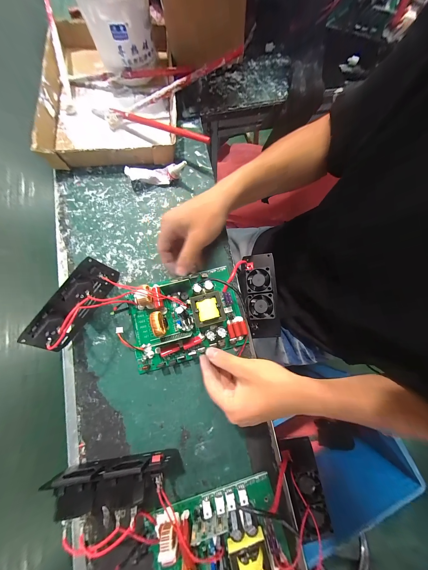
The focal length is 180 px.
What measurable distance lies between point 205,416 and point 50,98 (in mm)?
627

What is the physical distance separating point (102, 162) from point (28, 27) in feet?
1.959

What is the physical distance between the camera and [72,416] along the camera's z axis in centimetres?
26.0

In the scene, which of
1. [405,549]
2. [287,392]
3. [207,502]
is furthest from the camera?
[405,549]

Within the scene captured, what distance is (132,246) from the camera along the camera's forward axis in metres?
0.309

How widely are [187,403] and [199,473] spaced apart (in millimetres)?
90

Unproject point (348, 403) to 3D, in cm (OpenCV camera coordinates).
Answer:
(15.5, 13.7, 21.0)

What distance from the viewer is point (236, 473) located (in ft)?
0.834

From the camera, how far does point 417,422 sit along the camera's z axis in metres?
0.208

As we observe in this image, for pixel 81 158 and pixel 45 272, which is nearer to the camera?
pixel 81 158

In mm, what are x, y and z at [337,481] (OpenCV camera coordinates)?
(408, 649, 600)

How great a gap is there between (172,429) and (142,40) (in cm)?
66.2

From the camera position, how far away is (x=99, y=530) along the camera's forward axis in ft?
0.766

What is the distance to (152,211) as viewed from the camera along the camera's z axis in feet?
1.059

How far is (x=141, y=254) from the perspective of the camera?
0.308 meters

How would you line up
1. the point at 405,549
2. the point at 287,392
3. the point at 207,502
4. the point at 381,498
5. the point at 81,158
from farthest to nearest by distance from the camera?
the point at 405,549 > the point at 381,498 > the point at 81,158 > the point at 207,502 > the point at 287,392

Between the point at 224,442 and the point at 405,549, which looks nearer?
the point at 224,442

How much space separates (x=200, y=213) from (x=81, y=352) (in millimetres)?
270

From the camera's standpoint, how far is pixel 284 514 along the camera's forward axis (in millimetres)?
263

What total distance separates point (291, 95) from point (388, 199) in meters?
0.275

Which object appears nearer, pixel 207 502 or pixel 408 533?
pixel 207 502

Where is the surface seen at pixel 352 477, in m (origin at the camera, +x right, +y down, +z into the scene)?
(0.470, 0.654, 0.617)

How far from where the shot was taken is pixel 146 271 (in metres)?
0.303
